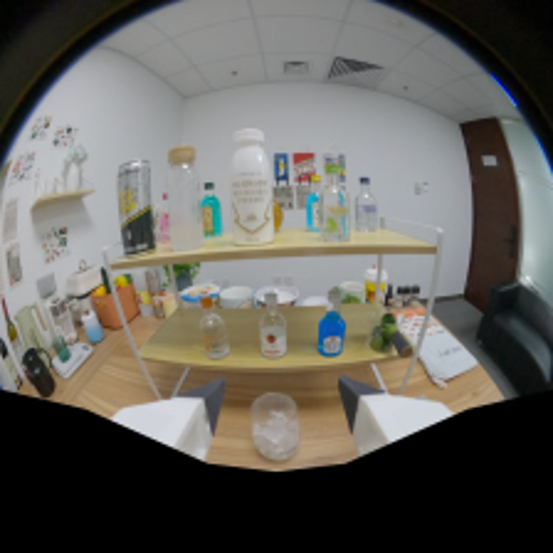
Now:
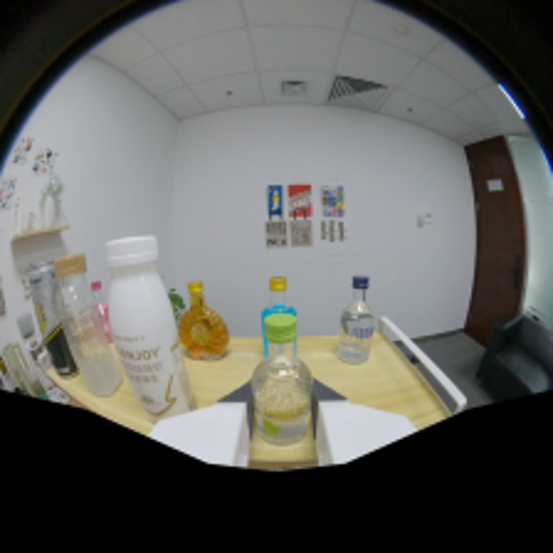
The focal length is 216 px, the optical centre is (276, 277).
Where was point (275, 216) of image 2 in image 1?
[282, 181]
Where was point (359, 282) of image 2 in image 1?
[363, 180]
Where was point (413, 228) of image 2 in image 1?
[411, 195]
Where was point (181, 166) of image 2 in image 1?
[189, 140]
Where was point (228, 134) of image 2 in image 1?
[234, 109]
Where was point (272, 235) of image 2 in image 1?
[279, 199]
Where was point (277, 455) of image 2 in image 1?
[336, 245]
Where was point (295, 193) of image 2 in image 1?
[299, 161]
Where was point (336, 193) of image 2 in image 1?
[338, 161]
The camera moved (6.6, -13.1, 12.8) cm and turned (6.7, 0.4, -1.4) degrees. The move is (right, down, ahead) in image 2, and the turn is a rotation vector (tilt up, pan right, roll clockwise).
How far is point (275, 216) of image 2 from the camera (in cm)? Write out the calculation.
Match in image 1: (282, 181)
Lens distortion: too large to triangulate
Estimated depth ≈ 184.3 cm
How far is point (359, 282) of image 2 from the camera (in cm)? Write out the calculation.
Match in image 1: (363, 180)
Lens distortion: too large to triangulate
Estimated depth ≈ 21.4 cm
